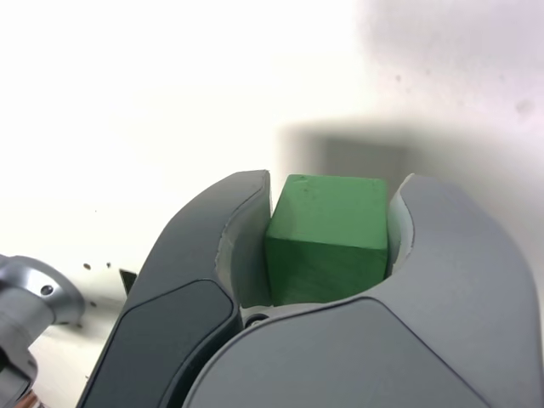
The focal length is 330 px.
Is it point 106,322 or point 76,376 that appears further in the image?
point 76,376

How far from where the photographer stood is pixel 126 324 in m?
0.067

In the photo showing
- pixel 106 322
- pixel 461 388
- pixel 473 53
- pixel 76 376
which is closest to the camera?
pixel 461 388

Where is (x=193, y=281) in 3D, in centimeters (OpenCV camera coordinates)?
(-1.7, 1.7, 7.4)

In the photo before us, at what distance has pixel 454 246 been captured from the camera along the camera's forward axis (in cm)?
7.2

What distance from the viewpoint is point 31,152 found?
27.3 centimetres

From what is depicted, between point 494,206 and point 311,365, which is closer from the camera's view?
point 311,365

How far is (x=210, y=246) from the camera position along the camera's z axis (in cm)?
8.3

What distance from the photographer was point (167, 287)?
0.242 ft

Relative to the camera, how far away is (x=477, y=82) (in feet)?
0.532

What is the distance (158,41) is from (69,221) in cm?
20.4

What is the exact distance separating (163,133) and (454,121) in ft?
0.589

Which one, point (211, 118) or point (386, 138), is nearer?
point (386, 138)

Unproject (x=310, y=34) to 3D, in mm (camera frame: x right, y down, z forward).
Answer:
(21, -88, 170)

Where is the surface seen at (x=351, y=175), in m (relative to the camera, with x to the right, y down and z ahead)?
(0.051, -0.018, 0.208)

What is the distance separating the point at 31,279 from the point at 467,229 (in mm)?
420

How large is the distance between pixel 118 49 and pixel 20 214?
22.3 centimetres

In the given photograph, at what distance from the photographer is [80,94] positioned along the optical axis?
0.750 ft

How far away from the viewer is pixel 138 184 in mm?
261

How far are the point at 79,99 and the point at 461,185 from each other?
25.6 cm

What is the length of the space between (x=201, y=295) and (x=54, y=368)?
0.630 metres

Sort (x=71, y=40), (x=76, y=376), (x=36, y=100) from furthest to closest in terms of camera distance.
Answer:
(x=76, y=376) → (x=36, y=100) → (x=71, y=40)

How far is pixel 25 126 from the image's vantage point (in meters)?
0.258
